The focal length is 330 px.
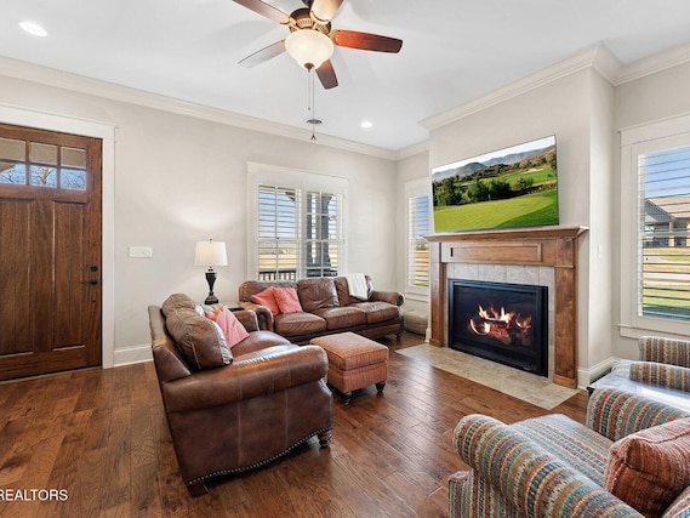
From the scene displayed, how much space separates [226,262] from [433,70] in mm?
2973

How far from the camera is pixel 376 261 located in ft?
18.6

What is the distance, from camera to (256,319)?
3.37 m

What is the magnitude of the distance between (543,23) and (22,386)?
544cm

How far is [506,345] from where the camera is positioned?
3.59 meters

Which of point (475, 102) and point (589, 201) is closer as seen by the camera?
point (589, 201)

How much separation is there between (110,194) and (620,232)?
5.21 metres

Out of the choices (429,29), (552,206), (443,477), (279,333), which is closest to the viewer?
(443,477)

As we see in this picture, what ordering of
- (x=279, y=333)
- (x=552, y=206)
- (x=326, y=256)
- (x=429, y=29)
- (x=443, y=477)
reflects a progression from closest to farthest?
(x=443, y=477), (x=429, y=29), (x=552, y=206), (x=279, y=333), (x=326, y=256)

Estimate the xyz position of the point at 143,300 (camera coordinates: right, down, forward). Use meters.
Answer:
(-2.28, 0.47, 3.74)

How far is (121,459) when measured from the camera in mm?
2009

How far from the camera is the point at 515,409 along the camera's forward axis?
260cm

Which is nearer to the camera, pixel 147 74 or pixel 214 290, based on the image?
pixel 147 74

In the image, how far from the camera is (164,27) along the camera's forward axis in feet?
8.55

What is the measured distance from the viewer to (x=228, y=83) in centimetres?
345

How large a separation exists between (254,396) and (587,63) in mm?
3781

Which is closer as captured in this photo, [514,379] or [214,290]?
[514,379]

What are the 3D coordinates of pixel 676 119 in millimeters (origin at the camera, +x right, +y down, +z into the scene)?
(2909, -1224, 2860)

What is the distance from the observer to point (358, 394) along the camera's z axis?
9.58ft

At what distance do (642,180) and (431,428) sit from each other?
302 cm

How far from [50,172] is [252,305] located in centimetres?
237

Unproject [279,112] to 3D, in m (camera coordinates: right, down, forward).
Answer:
(-0.82, -1.84, 4.14)

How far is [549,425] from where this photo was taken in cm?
148
